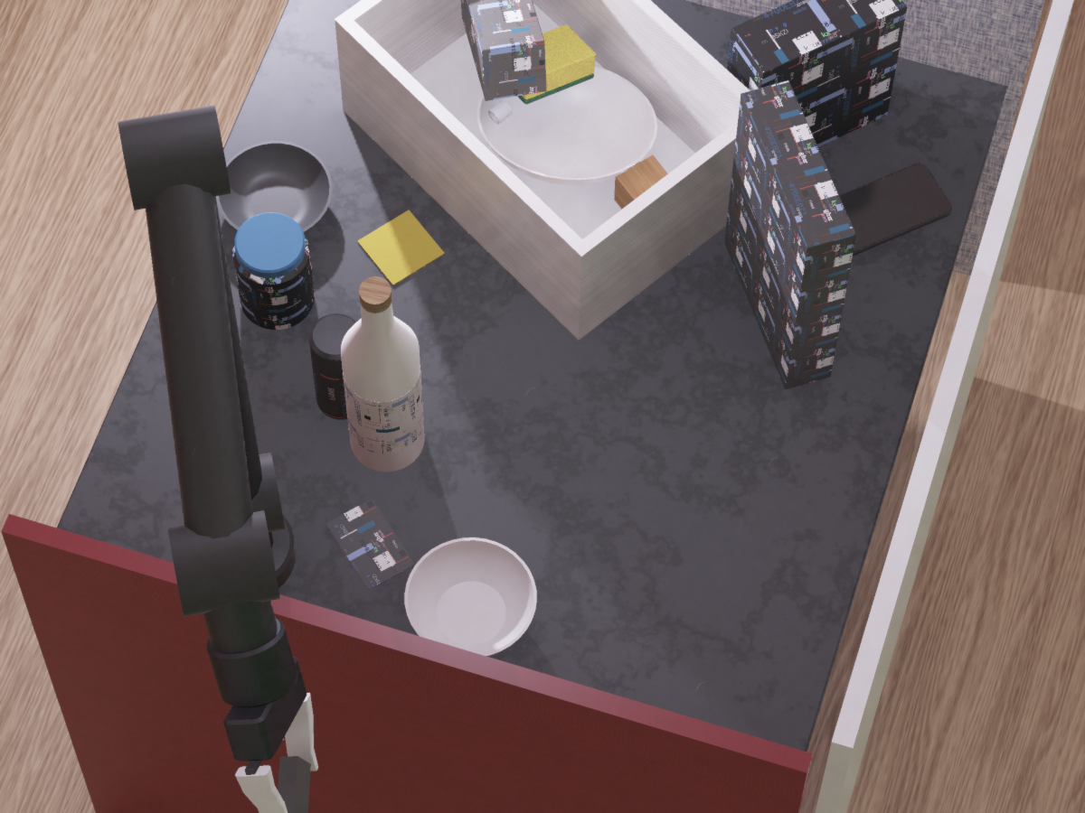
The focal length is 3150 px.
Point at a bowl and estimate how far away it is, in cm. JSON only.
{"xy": [471, 595], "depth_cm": 312.1}
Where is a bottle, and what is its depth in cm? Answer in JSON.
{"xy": [382, 383], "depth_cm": 302.5}
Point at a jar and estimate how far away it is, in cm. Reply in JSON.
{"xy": [273, 271], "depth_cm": 316.3}
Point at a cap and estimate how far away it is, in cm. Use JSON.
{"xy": [500, 111], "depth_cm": 332.4}
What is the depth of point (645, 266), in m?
3.25
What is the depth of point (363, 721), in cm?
314.9
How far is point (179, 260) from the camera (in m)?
2.59
